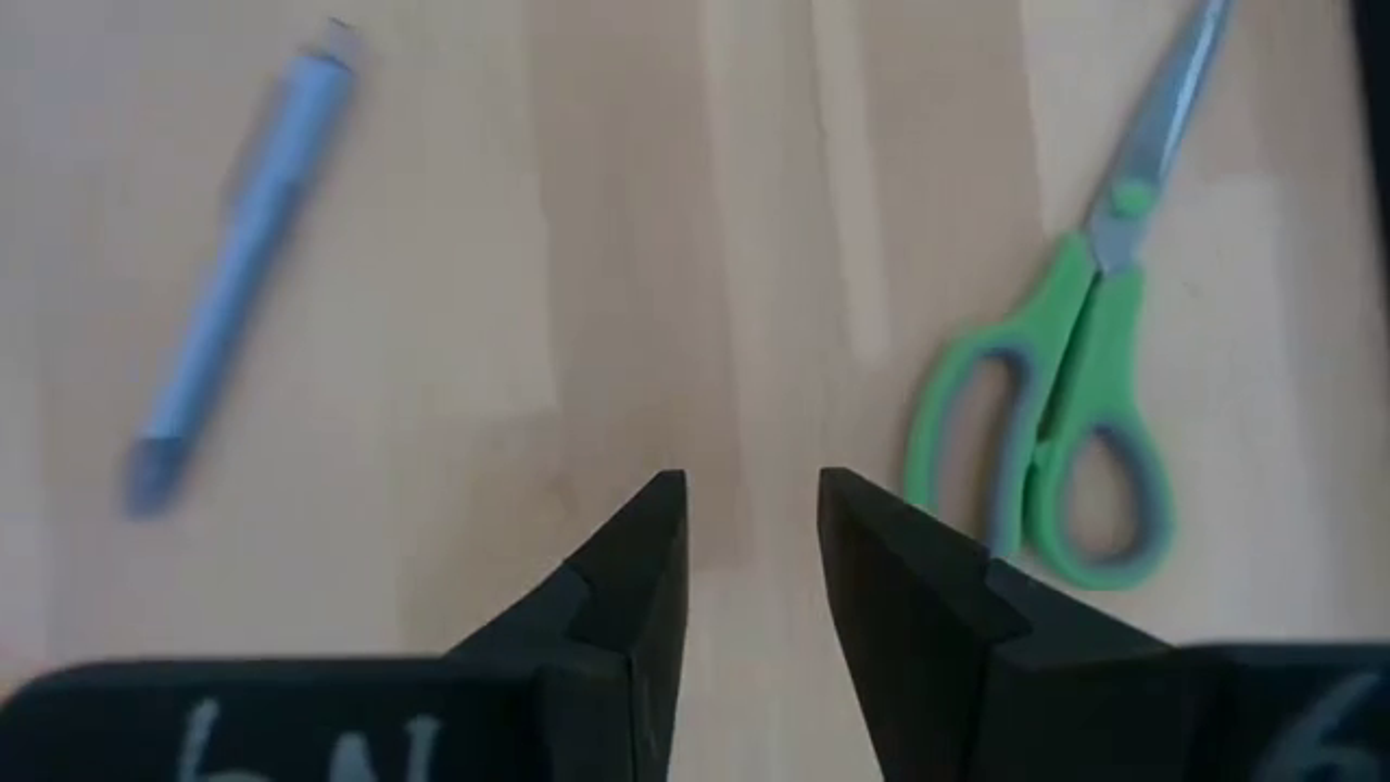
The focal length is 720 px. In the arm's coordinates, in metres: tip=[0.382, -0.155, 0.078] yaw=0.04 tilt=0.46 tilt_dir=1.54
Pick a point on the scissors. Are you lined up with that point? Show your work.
Scissors: pixel (1067, 413)
Going straight down, the gripper lands at: (719, 493)
Gap right in the image ≈ 0.093 m
Gap up in the image ≈ 0.022 m
Image right, in the arm's axes = (cos(yaw), sin(yaw)) = (cos(0.04), sin(0.04)) = (0.999, 0.040)
Image up, in the arm's axes = (-sin(yaw), cos(yaw)) = (-0.040, 0.999)
Move = gap right · image right + gap up · image up = 0.093 · (0.999, 0.040) + 0.022 · (-0.040, 0.999) = (0.092, 0.026) m
Target = tip + move = (0.382, -0.155) + (0.092, 0.026) = (0.474, -0.129) m
Distance to move = √(0.092² + 0.026²) = 0.096 m
Lined up (within 0.02 m)? 0.096 ≥ 0.02, so no
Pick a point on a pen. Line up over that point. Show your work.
Pen: pixel (239, 274)
Going straight down, the gripper lands at: (719, 493)
Gap right in the image ≈ -0.127 m
Gap up in the image ≈ 0.057 m
Image right, in the arm's axes = (cos(yaw), sin(yaw)) = (cos(0.04), sin(0.04)) = (0.999, 0.040)
Image up, in the arm's axes = (-sin(yaw), cos(yaw)) = (-0.040, 0.999)
Move = gap right · image right + gap up · image up = -0.127 · (0.999, 0.040) + 0.057 · (-0.040, 0.999) = (-0.129, 0.052) m
Target = tip + move = (0.382, -0.155) + (-0.129, 0.052) = (0.253, -0.103) m
Distance to move = √((-0.129)² + 0.052²) = 0.139 m
Already lined up (within 0.02 m)? 0.139 ≥ 0.02, so no
